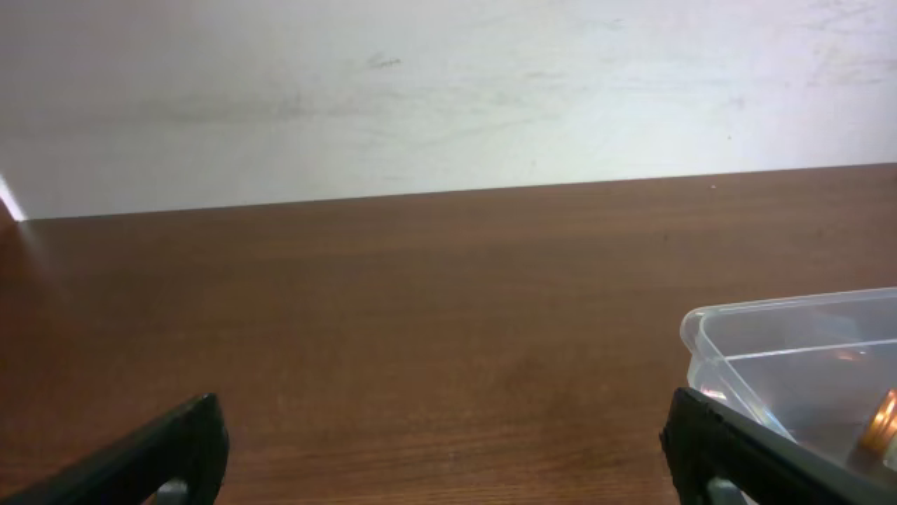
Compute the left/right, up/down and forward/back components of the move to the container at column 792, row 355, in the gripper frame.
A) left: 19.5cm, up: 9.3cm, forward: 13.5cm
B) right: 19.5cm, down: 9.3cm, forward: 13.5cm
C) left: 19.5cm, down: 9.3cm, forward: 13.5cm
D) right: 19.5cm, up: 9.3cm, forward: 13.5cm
B)
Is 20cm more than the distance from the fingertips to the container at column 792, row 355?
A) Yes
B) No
B)
